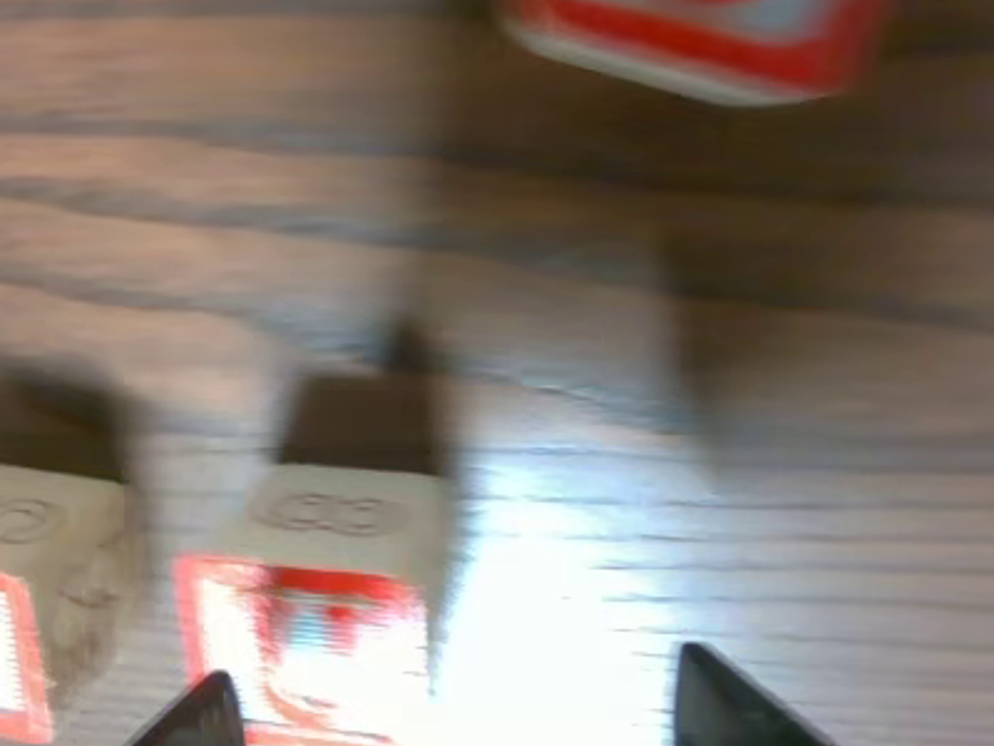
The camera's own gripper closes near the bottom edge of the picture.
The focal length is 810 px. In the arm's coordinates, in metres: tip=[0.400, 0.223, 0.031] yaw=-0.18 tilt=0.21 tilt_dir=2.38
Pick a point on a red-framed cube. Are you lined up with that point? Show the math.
Red-framed cube: at (311, 583)
Going straight down, the gripper lands at: (476, 575)
Offset right in the picture ≈ -0.018 m
Offset up in the picture ≈ 0.013 m
Picture right, in the arm's axes = (cos(yaw), sin(yaw)) = (cos(-0.18), sin(-0.18)) = (0.984, -0.179)
Picture up, in the arm's axes = (-sin(yaw), cos(yaw)) = (0.179, 0.984)
Move = offset right × picture right + offset up × picture up = -0.018 × (0.984, -0.179) + 0.013 × (0.179, 0.984) = (-0.015, 0.016) m
New position = tip + move = (0.400, 0.223) + (-0.015, 0.016) = (0.385, 0.239) m
Distance to move = √((-0.015)² + 0.016²) = 0.022 m
Lined up (within 0.02 m)? 0.022 ≥ 0.02, so no
